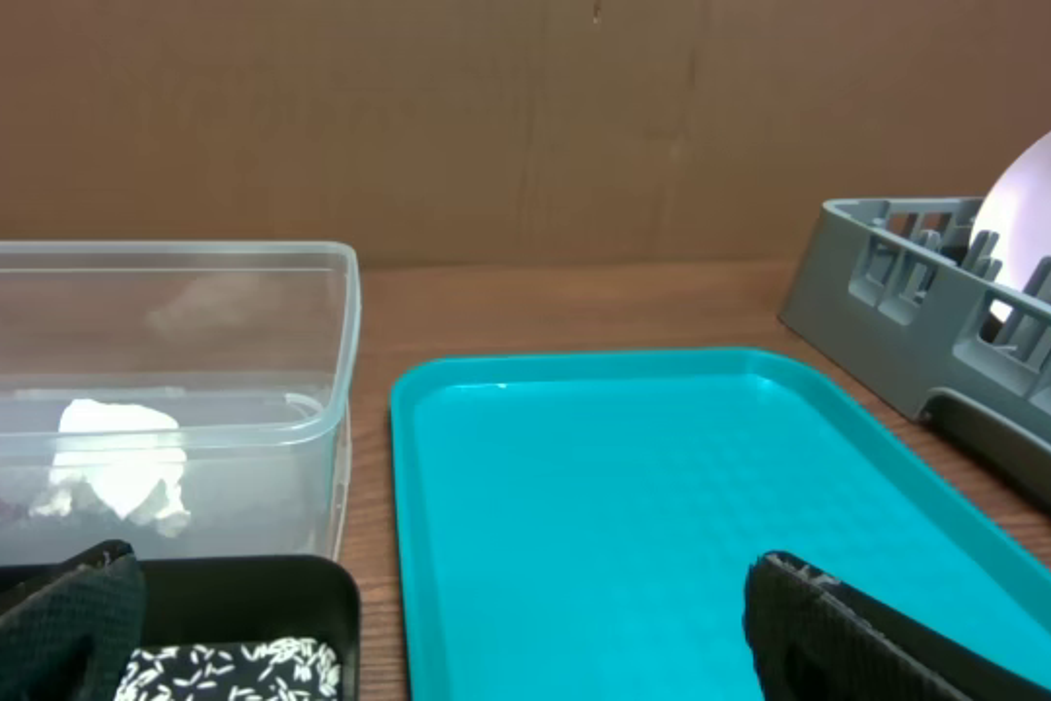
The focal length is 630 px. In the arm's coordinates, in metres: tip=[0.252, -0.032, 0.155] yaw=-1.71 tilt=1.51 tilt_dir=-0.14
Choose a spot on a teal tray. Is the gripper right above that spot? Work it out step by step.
Teal tray: at (608, 474)
Spot straight below the gripper: below the image
Offset right in the image ~ 0.101 m
Offset up in the image ~ 0.214 m
Image right, in the arm's axes = (cos(yaw), sin(yaw)) = (cos(-1.71), sin(-1.71)) = (-0.139, -0.990)
Image up, in the arm's axes = (-sin(yaw), cos(yaw)) = (0.990, -0.139)
Move = offset right * image right + offset up * image up = 0.101 * (-0.139, -0.990) + 0.214 * (0.990, -0.139) = (0.198, -0.130) m
Goal = tip + move = (0.252, -0.032) + (0.198, -0.130) = (0.450, -0.162) m
Distance to move = sqrt(0.198**2 + (-0.130)**2) = 0.237 m
Lined up (within 0.02 m)? 0.237 >= 0.02, so no
